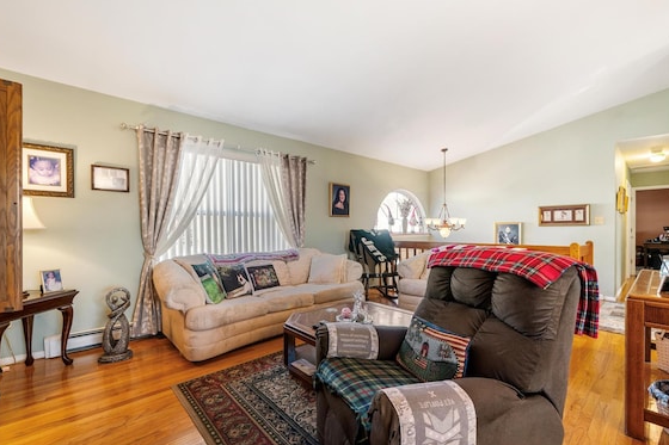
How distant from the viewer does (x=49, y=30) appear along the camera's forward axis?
239 centimetres

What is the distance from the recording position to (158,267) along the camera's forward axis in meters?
3.09

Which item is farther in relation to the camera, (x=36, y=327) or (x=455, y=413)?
(x=36, y=327)

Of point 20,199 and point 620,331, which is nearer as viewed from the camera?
point 20,199

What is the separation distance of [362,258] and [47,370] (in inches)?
154

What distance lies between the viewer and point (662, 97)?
165 inches

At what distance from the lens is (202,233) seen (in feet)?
12.4

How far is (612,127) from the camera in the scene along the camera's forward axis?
182 inches

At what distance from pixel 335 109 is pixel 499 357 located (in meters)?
3.32

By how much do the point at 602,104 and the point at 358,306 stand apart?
16.6 ft

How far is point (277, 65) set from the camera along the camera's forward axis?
2.89 metres

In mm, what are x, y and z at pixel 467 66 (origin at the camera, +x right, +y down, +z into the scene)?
(1405, -1632, 3161)

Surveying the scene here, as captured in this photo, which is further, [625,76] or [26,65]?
[625,76]

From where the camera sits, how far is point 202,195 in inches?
144

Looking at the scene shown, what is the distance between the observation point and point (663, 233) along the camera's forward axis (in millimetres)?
7617

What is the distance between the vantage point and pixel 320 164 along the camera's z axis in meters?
4.92

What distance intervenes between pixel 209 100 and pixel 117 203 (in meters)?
1.44

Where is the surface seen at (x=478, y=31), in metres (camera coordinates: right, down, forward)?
(1.27, -1.67, 2.65)

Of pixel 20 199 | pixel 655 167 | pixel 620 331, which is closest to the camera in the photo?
pixel 20 199

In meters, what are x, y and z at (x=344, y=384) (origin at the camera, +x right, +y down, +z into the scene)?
(0.05, 0.72, 1.31)

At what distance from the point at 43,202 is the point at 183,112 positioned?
62.5 inches

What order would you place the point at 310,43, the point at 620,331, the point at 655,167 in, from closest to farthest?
the point at 310,43, the point at 620,331, the point at 655,167

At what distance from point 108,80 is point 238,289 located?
232 centimetres
